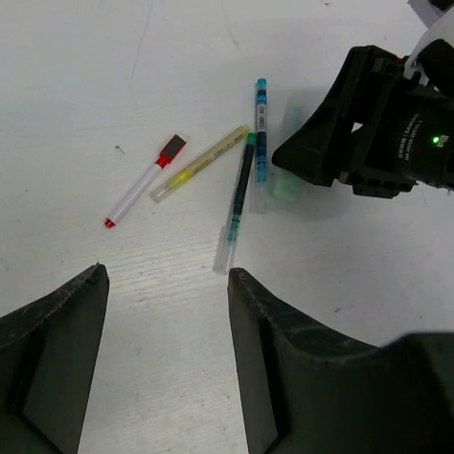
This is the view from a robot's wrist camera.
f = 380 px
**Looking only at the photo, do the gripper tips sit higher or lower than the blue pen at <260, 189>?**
lower

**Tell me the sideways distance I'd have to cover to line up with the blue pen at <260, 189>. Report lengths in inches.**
3.2 right

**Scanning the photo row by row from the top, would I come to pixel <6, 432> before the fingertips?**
no

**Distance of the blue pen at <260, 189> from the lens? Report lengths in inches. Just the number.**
14.4

